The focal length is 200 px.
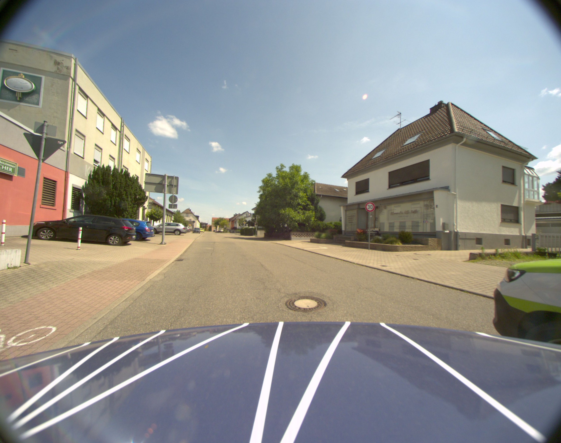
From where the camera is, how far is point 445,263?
800cm

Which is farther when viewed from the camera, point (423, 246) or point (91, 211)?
point (91, 211)

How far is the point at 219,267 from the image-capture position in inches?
311

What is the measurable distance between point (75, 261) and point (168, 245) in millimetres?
7225

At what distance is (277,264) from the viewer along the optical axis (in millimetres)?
8374

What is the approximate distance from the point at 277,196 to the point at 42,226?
741 inches

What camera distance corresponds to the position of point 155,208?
110 feet

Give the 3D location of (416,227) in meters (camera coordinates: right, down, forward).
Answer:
(9.72, 0.25, 14.23)

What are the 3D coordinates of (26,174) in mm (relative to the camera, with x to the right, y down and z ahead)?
(-12603, -2442, 9742)

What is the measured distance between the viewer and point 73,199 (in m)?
13.4

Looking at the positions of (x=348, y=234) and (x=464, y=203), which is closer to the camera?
(x=464, y=203)

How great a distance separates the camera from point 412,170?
15.3 metres

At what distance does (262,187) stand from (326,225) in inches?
393

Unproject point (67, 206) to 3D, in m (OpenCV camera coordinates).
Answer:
(-13.67, -1.11, 12.60)

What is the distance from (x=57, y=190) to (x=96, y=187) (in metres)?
2.02

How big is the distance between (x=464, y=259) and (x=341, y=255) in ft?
18.3

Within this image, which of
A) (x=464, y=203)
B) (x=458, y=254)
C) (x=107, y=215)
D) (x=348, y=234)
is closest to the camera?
(x=458, y=254)

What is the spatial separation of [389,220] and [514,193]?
9.51 metres

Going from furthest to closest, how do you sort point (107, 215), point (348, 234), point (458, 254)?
point (348, 234), point (107, 215), point (458, 254)

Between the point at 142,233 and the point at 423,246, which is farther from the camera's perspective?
the point at 142,233

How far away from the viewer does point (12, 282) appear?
4.50 m

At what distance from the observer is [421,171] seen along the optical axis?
48.1 ft

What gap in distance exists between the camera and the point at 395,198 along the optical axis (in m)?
15.4
